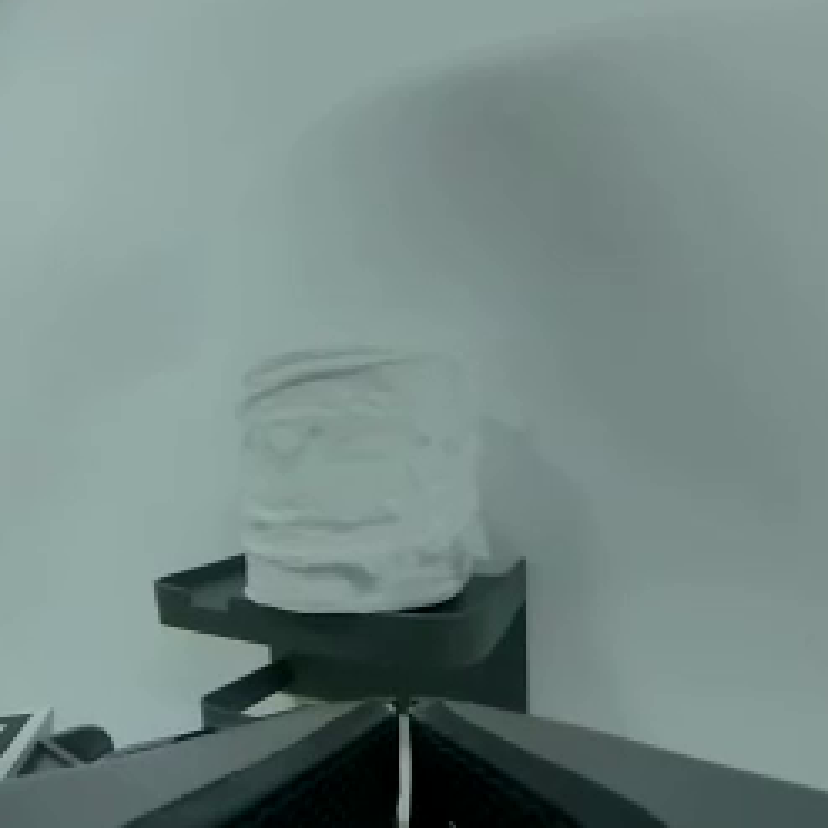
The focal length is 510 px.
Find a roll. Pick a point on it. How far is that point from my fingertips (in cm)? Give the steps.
Where the fingertips would meet: at (395, 685), depth ≈ 10.7 cm
Roll: at (353, 474), depth ≈ 18.0 cm
Forward = object depth − fingertip depth = 18.0 − 10.7 = 7.3 cm
Right of the fingertips ≈ -1.9 cm
Down from the fingertips ≈ -4.3 cm
Distance = √(forward² + right² + down²) = √(7.3² + (-1.9)² + (-4.3)²) = 8.7 cm
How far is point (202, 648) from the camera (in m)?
0.330
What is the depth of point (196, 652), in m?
0.333
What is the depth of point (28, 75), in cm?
45.7
